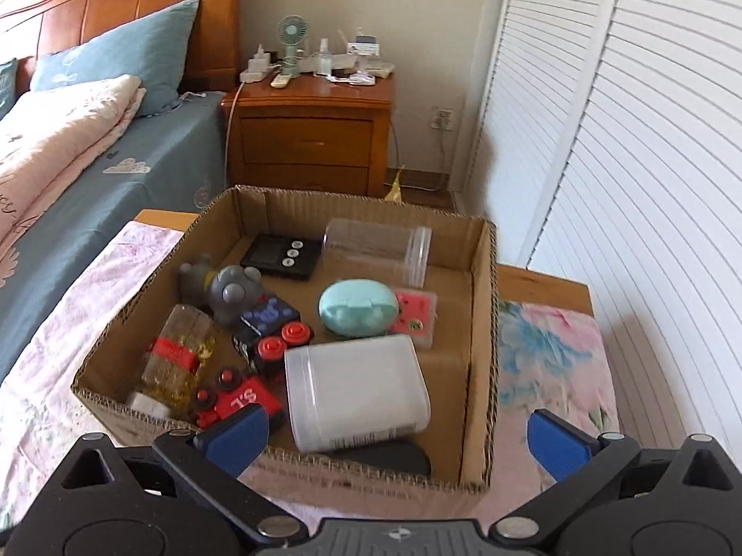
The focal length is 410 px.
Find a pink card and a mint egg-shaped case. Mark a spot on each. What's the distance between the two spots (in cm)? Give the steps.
Pink card: pixel (420, 309), depth ≈ 32.9 cm
Mint egg-shaped case: pixel (357, 306), depth ≈ 29.7 cm
Gap across the image ≈ 4.7 cm
Depth gap = 32.9 - 29.7 = 3.2 cm
Total distance = sqrt(gap across the image^2 + depth gap^2) = sqrt(4.7^2 + 3.2^2) = 5.7 cm
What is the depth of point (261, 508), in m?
0.061
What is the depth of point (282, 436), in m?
0.247
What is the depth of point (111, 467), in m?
0.064
